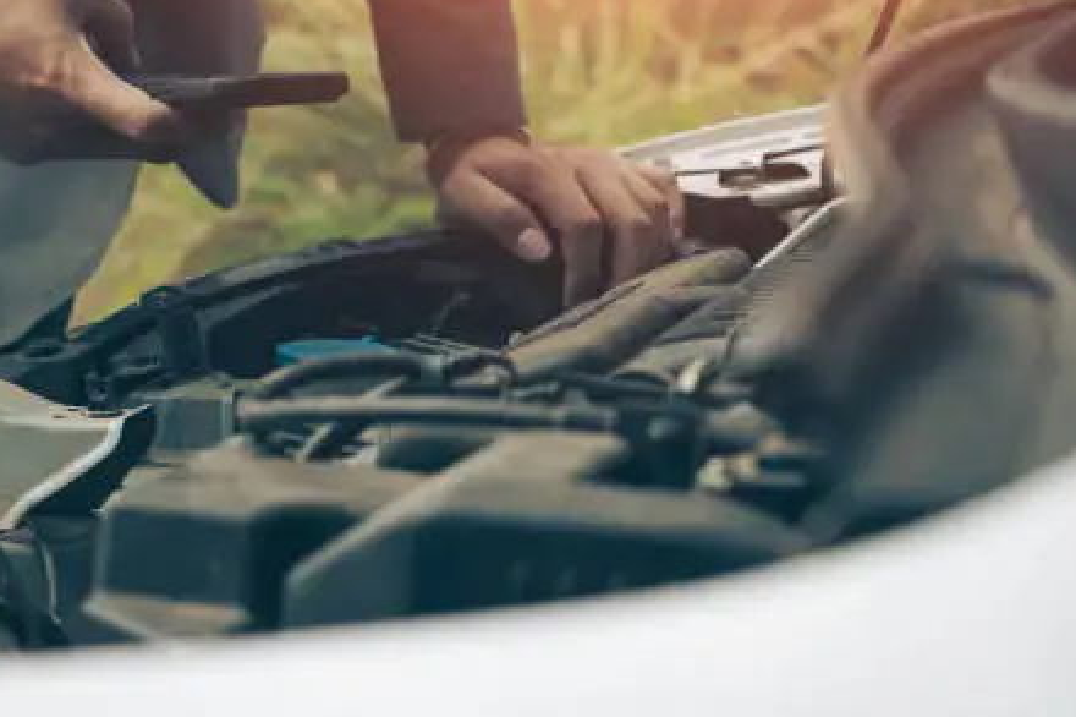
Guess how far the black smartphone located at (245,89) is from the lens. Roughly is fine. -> 1.51m
